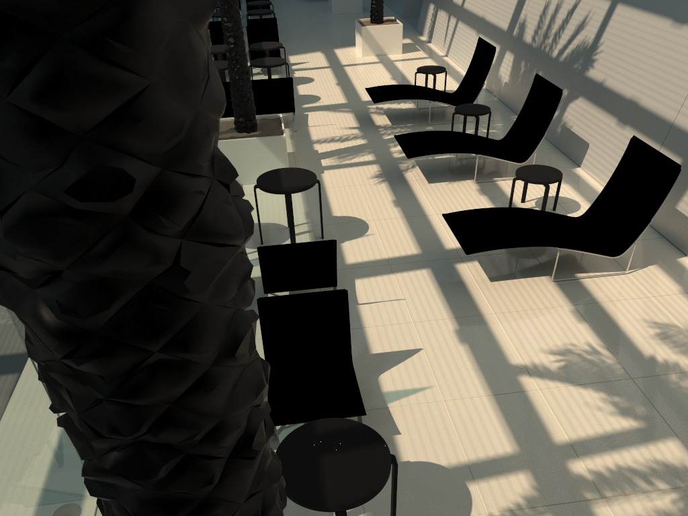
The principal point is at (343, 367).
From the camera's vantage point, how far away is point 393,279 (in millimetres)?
6337

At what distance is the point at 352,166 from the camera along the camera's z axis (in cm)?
884

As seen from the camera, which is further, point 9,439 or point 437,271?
point 437,271

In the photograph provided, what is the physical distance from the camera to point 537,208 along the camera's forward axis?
754 centimetres

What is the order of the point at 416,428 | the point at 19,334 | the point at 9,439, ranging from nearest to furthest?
the point at 9,439
the point at 19,334
the point at 416,428

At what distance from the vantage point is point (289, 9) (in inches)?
784

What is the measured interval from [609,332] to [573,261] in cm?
134

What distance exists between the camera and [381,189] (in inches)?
322

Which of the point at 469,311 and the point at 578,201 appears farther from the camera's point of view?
the point at 578,201

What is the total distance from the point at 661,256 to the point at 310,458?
5174 millimetres

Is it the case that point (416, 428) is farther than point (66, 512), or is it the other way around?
point (416, 428)

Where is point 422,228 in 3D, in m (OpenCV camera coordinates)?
(0.97, -1.70, 7.22)

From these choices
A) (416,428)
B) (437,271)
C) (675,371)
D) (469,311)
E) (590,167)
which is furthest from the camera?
(590,167)

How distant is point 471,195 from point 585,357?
3536 millimetres

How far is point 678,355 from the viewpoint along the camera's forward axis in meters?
5.19

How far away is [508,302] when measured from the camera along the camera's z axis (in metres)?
5.93

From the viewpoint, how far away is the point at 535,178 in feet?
23.0

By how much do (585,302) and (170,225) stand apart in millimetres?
5999

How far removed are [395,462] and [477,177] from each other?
20.3 feet

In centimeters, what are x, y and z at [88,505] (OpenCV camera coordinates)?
(-173, 94, 397)

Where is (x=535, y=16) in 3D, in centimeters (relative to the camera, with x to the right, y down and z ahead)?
(329, -601, 1005)

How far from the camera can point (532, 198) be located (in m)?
7.78

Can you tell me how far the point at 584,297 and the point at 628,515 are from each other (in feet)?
8.81
